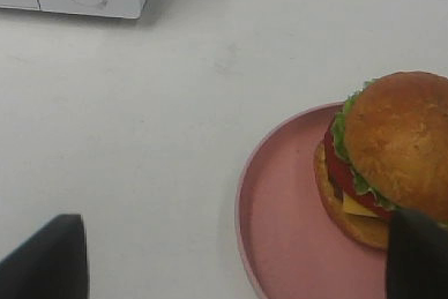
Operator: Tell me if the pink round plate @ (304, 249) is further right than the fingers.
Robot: Yes
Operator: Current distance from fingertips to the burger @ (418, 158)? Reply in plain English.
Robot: 23.6 centimetres from the fingertips.
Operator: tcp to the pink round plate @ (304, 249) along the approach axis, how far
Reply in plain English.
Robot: 22.0 centimetres.
